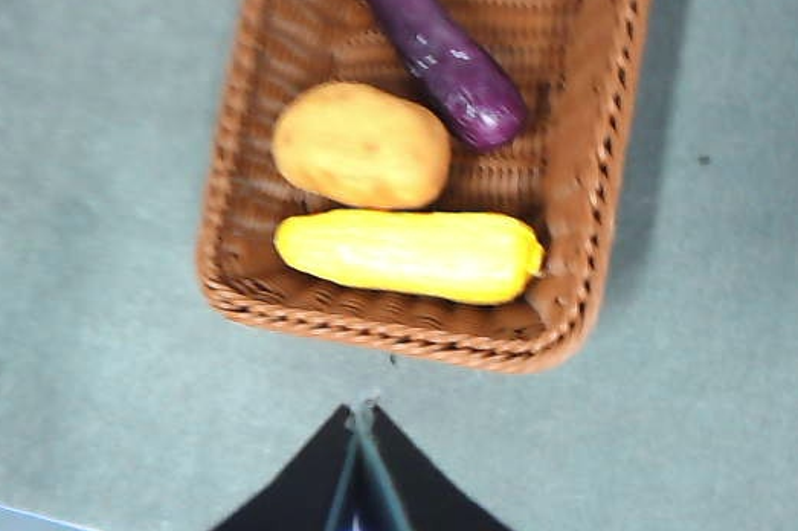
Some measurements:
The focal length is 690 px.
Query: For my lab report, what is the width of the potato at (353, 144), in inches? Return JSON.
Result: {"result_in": 2.2}
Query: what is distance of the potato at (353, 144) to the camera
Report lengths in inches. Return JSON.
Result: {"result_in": 12.4}
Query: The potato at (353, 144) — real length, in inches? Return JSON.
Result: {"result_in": 3.4}
